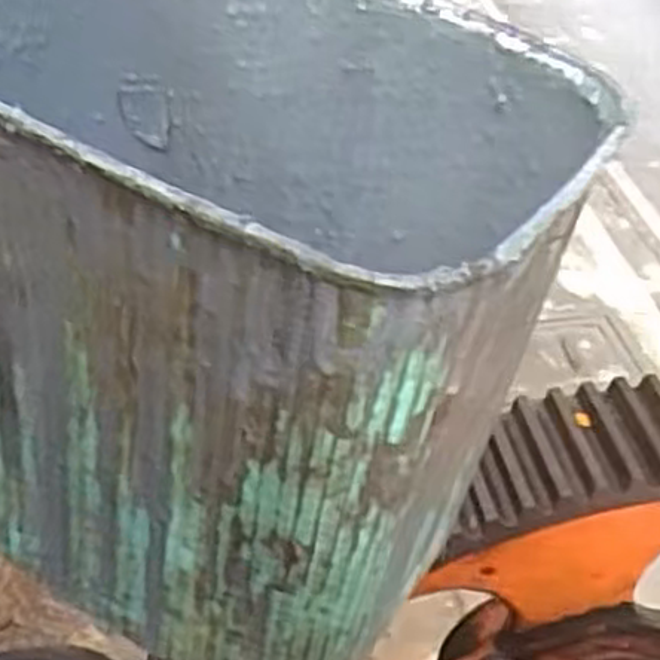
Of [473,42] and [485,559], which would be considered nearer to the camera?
[473,42]

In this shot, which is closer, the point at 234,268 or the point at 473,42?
the point at 234,268

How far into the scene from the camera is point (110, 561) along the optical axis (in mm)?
277

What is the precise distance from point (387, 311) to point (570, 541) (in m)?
0.656

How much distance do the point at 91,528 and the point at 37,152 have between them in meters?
0.110

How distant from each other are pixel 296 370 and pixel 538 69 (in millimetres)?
111

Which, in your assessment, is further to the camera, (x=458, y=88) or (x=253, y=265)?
(x=458, y=88)

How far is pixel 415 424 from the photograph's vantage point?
211 millimetres

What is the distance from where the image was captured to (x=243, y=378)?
20.9 centimetres

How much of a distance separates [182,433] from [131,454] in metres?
0.021

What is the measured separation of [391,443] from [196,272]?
0.164 feet

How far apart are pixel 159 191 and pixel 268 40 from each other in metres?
0.125

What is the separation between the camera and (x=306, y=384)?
0.201 m

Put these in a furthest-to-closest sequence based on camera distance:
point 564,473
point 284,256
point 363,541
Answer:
point 564,473
point 363,541
point 284,256

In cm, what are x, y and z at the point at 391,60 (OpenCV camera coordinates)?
(1.7, -7.2, 28.5)

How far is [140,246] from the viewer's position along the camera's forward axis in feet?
0.664

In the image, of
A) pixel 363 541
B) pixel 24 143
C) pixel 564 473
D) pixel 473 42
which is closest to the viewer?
pixel 24 143

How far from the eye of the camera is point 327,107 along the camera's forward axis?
29.9 centimetres

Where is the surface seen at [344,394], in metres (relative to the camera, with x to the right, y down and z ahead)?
(0.003, 0.012, 0.198)

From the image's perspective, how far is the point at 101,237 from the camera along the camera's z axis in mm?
207

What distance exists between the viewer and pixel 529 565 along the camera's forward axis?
2.637 feet

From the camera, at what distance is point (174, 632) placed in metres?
0.279

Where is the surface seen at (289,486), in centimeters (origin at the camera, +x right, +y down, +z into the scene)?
(-0.8, 3.2, 22.2)
